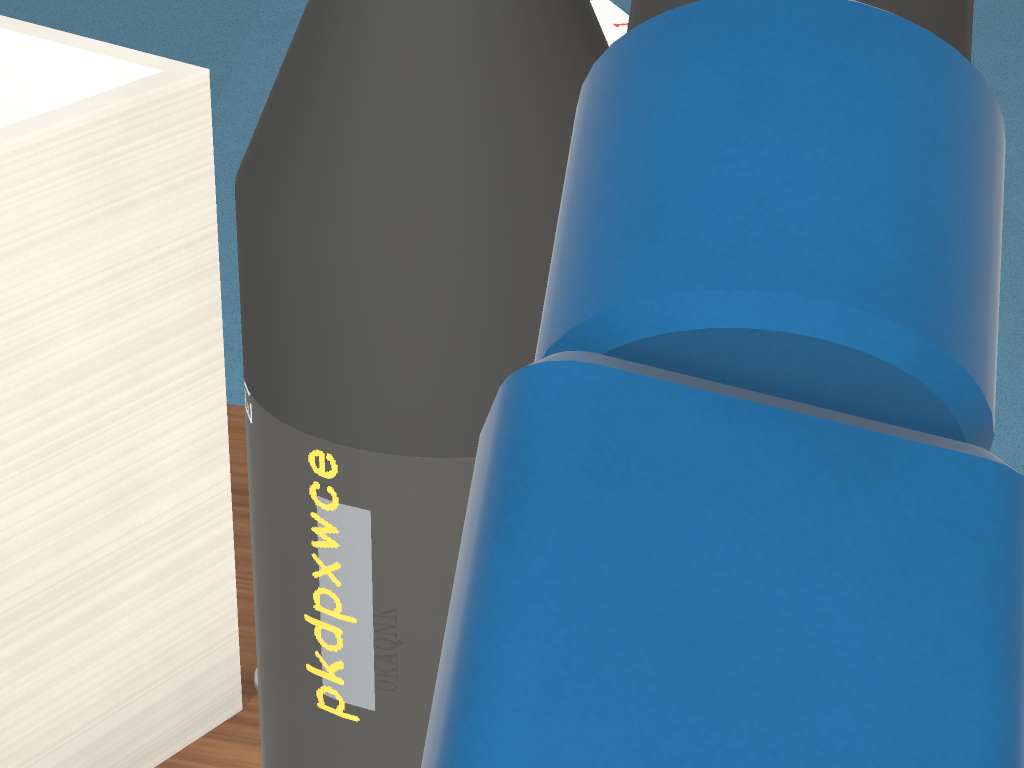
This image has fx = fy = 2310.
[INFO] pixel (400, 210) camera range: 376 mm
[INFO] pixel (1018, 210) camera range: 2669 mm
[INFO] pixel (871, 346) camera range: 253 mm
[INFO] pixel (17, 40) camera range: 541 mm
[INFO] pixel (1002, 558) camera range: 255 mm
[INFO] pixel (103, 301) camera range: 508 mm
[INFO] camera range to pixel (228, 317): 2381 mm
